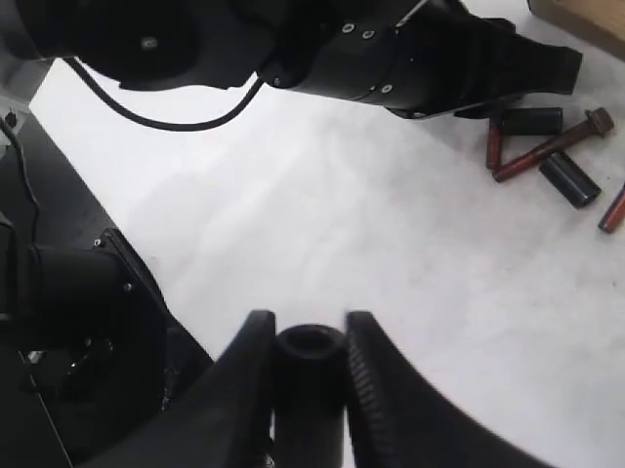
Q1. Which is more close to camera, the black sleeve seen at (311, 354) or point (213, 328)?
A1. black sleeve seen at (311, 354)

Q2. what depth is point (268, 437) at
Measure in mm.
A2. 104

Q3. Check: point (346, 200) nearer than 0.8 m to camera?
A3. Yes

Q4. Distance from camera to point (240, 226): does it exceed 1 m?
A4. No

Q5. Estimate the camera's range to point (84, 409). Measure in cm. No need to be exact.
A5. 47

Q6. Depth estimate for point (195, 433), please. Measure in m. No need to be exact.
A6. 0.07

